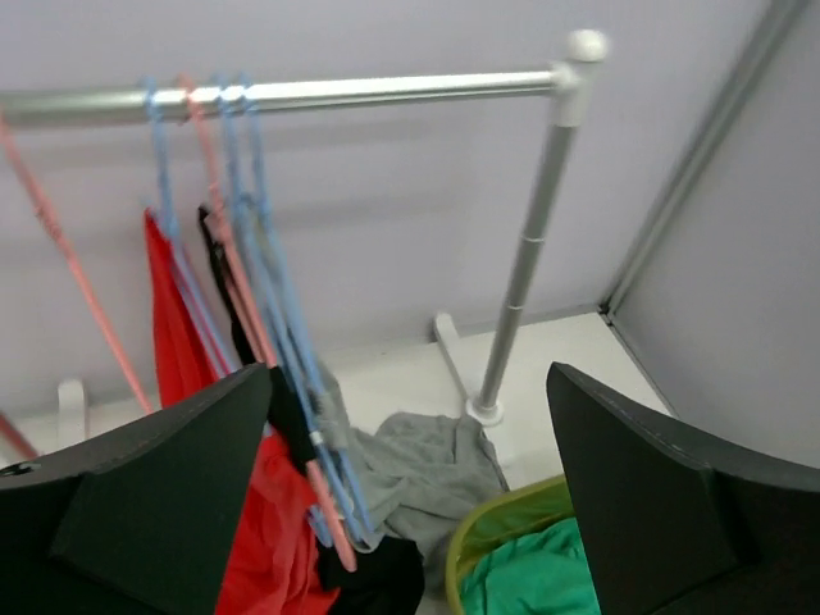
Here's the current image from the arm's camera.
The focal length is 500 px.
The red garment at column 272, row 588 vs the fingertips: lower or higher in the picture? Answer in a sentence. In the picture, the red garment at column 272, row 588 appears lower than the fingertips.
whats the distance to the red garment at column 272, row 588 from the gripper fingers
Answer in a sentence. Distance is 416 mm.
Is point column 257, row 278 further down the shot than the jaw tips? No.
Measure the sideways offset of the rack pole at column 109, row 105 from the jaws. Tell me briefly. Around 166 mm to the left.
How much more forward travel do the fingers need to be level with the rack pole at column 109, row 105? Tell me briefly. 181 mm more.
